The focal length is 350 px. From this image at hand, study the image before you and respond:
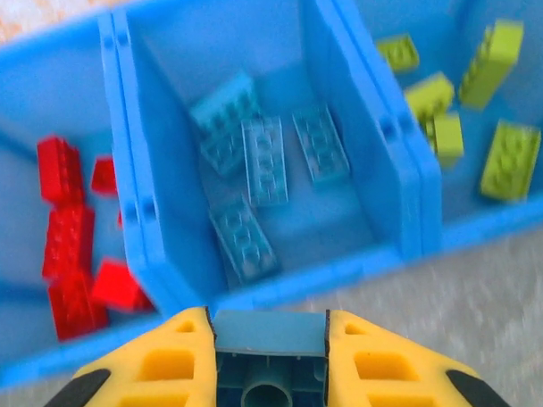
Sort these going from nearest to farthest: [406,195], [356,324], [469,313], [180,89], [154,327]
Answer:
[356,324], [406,195], [154,327], [469,313], [180,89]

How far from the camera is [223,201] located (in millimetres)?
312

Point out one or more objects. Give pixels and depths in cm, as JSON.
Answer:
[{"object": "light blue lego", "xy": [270, 336], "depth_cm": 7.7}]

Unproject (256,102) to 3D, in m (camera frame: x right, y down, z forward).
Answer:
(-0.014, -0.096, 0.330)

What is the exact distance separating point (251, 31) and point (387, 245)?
21.2 centimetres

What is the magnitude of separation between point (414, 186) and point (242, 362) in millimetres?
141

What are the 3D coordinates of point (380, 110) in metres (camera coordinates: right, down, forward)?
(0.062, -0.053, 0.197)

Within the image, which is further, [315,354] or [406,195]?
[406,195]

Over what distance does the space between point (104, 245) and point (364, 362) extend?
0.300 m

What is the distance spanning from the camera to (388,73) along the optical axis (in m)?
0.204

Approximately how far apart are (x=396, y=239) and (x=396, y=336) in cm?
15.6

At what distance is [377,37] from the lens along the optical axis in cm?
34.1

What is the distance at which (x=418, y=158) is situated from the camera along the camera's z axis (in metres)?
0.184

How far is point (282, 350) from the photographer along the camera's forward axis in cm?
7.4

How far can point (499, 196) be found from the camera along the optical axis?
0.267 metres

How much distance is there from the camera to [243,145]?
303mm

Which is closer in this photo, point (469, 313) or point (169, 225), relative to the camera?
point (169, 225)

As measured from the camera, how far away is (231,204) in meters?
0.288
